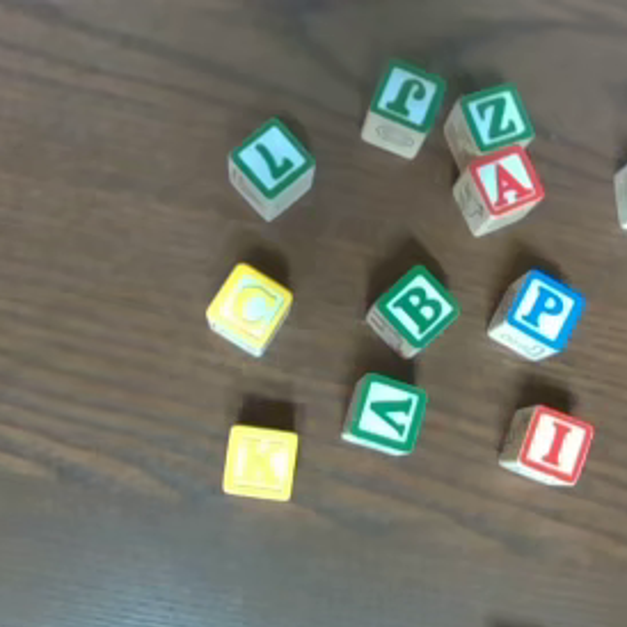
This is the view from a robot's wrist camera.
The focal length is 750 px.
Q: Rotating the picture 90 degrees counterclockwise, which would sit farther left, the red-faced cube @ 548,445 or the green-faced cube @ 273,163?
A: the green-faced cube
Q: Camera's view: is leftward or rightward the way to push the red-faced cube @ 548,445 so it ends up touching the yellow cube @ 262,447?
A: leftward
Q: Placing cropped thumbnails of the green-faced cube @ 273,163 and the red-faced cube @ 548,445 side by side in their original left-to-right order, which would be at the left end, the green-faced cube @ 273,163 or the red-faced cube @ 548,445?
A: the green-faced cube
